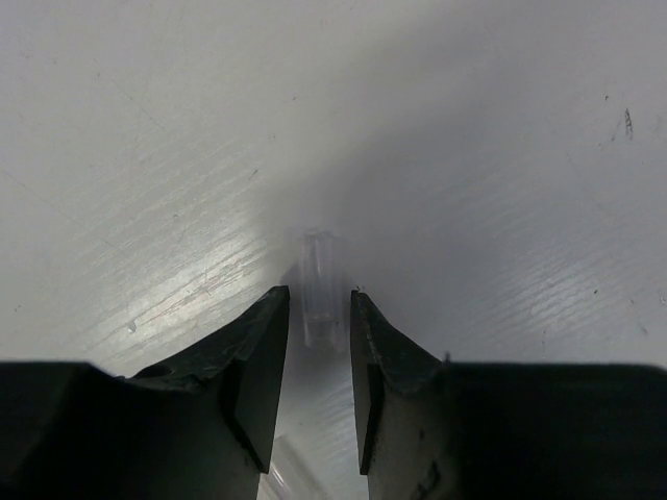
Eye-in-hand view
Find the distance between point [662, 213] and the camera. Give it in centimeters. Format: JSON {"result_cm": 14.5}
Distance from camera to point [141, 73]: does it exceed 32 centimetres? Format: JSON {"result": false}
Compute the depth of point [199, 451] in camera coordinates. Give it in centimeters. Format: JSON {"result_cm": 6.1}
From this vantage point, how far off is point [389, 173], in centimeters? Format: JSON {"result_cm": 14.2}
Depth to point [469, 293], please. Give it in centimeters. Format: JSON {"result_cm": 14.9}
